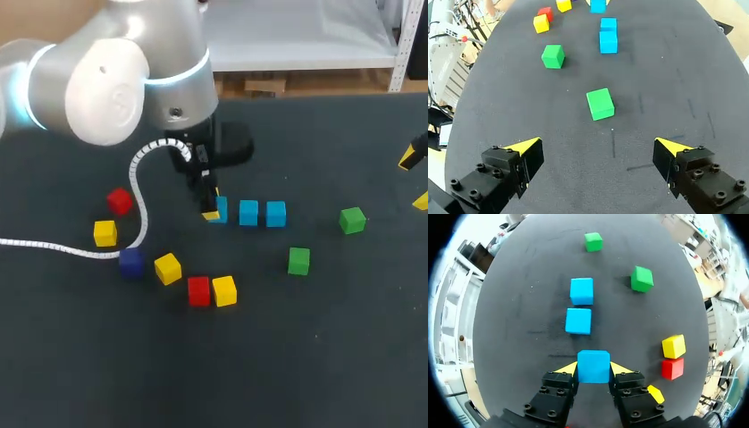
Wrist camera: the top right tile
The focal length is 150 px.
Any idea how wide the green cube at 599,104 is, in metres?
around 0.031m

